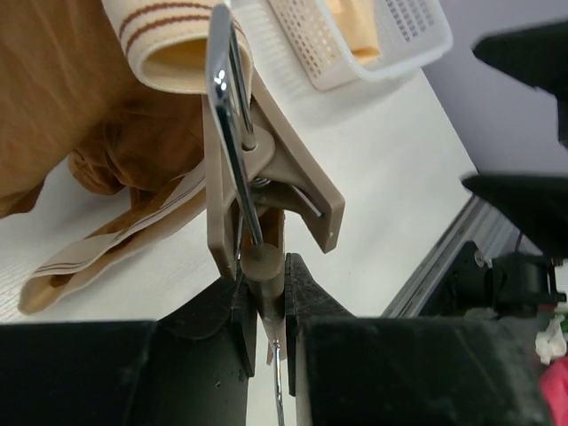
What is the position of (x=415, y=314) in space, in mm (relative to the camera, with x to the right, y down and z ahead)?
(191, 143, 511)

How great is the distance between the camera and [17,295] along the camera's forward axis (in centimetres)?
27.5

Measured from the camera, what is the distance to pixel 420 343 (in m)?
0.03

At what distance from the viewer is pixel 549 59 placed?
0.690 feet

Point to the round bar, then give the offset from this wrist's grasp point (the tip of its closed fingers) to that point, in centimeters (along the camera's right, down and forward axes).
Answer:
(264, 267), offset (0.0, -0.3, -5.9)

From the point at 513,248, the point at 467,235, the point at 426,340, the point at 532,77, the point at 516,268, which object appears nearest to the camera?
the point at 426,340

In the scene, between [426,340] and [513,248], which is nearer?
[426,340]

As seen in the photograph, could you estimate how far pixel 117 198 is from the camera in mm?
329

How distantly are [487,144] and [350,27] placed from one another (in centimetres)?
41.5

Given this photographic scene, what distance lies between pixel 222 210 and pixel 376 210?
46.2cm

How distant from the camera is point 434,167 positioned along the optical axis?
622 mm

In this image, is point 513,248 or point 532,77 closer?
point 532,77

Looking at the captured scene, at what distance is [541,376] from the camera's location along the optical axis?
0.65 metres

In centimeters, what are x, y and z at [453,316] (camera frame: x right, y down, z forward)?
(26.6, 15.6, 54.8)

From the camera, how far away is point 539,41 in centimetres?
20.2

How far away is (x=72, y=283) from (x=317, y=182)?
0.27 m

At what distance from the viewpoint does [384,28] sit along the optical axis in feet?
1.91

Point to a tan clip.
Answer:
[267, 177]

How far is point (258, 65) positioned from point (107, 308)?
0.34 m
